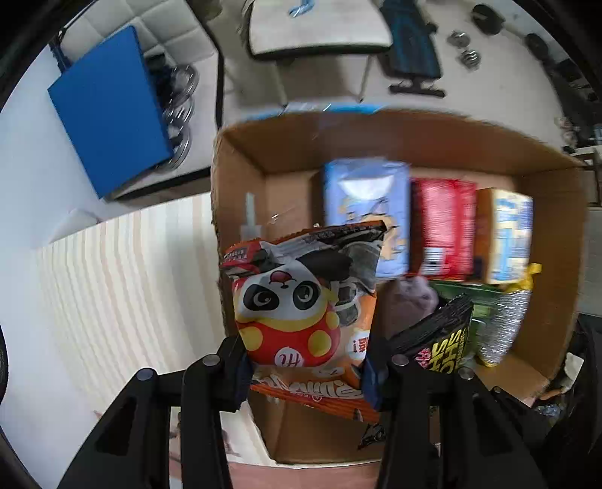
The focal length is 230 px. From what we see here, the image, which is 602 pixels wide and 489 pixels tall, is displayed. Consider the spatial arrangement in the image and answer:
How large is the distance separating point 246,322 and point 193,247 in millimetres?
183

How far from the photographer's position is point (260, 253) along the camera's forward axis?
0.088 metres

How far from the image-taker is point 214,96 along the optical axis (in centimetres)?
48.7

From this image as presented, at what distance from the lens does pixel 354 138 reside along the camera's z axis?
0.139m

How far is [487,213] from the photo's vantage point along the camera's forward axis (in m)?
0.164

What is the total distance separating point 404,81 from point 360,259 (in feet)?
3.854

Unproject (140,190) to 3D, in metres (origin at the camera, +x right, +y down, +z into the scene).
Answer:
(-0.473, -0.186, 0.542)

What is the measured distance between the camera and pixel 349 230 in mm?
85

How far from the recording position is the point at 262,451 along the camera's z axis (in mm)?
284

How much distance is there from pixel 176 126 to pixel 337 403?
2.209ft

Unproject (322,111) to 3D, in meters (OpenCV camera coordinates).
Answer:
(0.010, -0.072, 0.100)

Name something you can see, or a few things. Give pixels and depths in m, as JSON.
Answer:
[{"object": "bench", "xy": [124, 286], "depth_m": 0.249}, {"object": "orange-and-red snack bag", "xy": [305, 312], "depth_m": 0.080}, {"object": "cardboard box", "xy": [241, 158], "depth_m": 0.150}]

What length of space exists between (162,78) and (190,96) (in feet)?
0.425

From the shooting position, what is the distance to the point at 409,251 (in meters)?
0.194

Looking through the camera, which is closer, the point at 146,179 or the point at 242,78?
the point at 146,179

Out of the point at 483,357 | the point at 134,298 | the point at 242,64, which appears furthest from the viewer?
the point at 242,64

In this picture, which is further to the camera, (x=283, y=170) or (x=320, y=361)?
(x=283, y=170)

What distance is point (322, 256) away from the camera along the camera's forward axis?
83 mm
